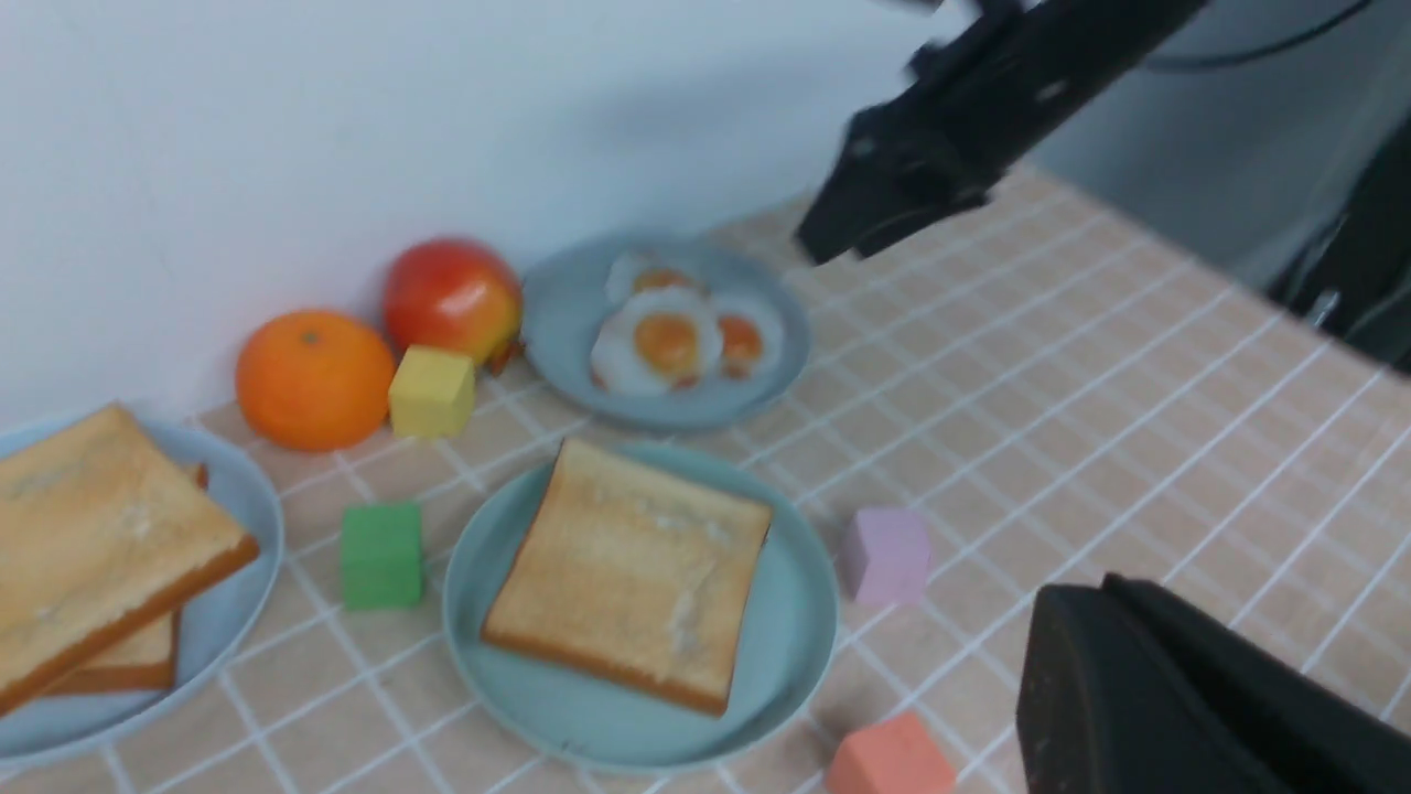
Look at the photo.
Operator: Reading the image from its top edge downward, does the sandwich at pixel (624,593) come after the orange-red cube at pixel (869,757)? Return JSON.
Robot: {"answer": "no"}
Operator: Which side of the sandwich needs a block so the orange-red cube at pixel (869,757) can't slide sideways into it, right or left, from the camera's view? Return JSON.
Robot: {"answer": "right"}
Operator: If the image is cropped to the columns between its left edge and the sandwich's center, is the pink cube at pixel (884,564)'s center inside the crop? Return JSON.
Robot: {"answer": "no"}
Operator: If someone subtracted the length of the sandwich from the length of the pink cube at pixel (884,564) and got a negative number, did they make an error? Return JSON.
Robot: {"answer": "no"}
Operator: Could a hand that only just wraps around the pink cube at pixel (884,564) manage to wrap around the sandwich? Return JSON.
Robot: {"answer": "no"}
